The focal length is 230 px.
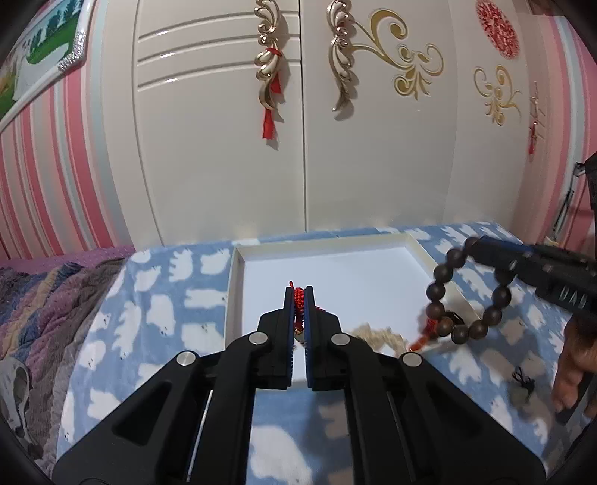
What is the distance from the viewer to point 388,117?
387 mm

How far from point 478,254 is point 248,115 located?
1.257ft

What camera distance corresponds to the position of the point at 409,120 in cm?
39.7

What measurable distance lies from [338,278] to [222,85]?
380 mm

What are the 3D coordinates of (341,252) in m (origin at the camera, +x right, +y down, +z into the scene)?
(0.077, 0.026, 0.409)

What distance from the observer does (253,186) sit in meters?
0.419

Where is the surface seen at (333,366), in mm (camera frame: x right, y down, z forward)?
(11, 41, 65)

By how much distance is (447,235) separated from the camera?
468mm

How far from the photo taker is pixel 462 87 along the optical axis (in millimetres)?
368

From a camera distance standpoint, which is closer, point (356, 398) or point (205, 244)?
point (356, 398)

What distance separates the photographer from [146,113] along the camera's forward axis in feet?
1.005

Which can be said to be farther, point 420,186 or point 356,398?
point 420,186

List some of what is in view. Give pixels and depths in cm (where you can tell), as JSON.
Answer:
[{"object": "shallow white tray", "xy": [233, 298], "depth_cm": 31.2}, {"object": "red cord bracelet", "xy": [298, 294]}, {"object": "cream wardrobe", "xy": [223, 149], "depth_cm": 37.4}]

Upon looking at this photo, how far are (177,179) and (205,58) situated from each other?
0.764 feet

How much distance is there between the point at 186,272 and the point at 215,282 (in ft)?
0.215

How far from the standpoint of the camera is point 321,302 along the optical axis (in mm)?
318

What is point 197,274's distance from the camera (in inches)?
14.20

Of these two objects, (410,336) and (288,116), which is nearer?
(410,336)
